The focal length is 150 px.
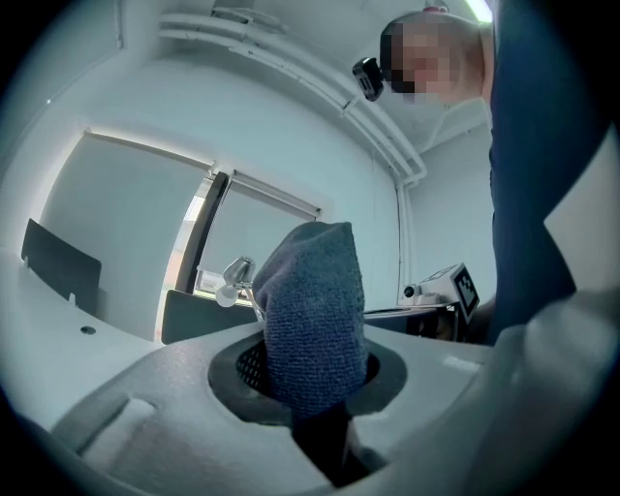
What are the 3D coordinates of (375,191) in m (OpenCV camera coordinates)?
(0.733, -0.611, 1.487)

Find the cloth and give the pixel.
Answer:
(312, 316)

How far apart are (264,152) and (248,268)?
0.946m

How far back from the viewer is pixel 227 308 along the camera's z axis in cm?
54.9

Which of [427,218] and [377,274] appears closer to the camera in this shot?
[377,274]

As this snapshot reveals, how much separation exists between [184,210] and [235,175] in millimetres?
423

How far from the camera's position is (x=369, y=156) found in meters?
1.584

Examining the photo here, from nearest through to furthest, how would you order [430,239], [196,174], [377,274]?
[196,174], [377,274], [430,239]

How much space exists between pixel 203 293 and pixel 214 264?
25.2 centimetres

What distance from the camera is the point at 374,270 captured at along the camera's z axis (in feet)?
4.114

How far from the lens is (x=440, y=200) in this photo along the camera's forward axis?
1.517 meters

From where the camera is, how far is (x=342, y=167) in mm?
1265

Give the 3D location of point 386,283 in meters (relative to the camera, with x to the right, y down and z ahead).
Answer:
(0.758, 0.367, 1.325)

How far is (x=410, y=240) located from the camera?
1645 mm

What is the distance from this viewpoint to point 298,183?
0.987 meters

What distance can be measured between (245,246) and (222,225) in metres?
0.205

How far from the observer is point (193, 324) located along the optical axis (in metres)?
0.463

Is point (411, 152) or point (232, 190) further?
point (411, 152)
